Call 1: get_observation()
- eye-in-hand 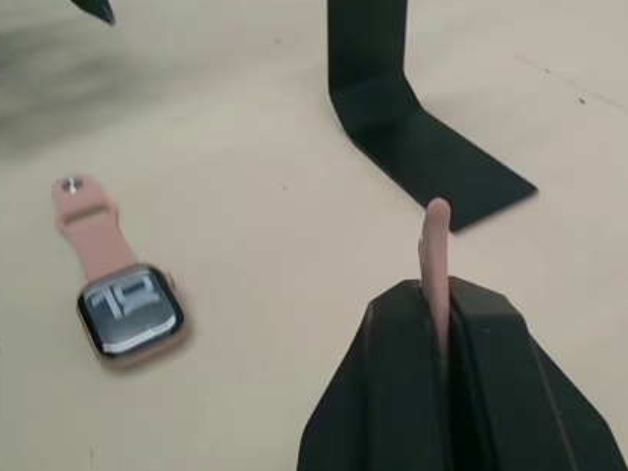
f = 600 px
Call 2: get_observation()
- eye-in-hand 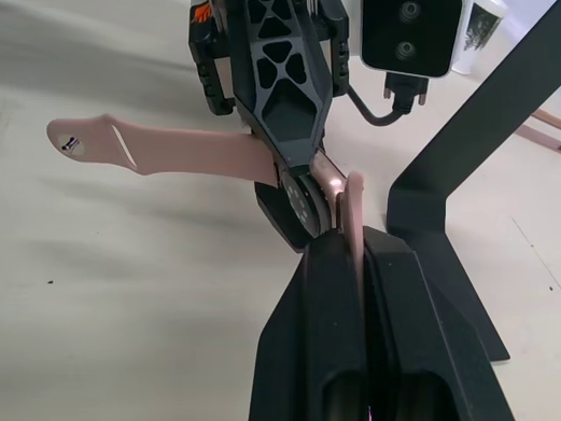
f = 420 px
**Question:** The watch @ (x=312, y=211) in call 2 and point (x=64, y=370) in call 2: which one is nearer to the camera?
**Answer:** The watch @ (x=312, y=211) in call 2, I think.

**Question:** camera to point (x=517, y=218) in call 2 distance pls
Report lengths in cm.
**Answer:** Roughly 36.7 cm from the viewpoint.

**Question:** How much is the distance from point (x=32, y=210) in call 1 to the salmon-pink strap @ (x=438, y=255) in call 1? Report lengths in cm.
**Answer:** Around 25.9 cm, point to point.

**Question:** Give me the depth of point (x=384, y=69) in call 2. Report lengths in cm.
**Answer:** 19.9 cm from the camera.

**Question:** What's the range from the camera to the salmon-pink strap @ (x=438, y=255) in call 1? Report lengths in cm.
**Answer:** 8.6 cm or so.

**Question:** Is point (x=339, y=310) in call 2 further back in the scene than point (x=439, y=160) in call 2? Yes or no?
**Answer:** no

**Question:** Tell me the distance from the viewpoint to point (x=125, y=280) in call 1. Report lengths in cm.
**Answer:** 24.2 cm or so.

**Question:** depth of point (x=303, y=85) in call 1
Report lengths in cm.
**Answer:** 37.2 cm.

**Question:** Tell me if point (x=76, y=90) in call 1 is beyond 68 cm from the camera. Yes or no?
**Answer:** no

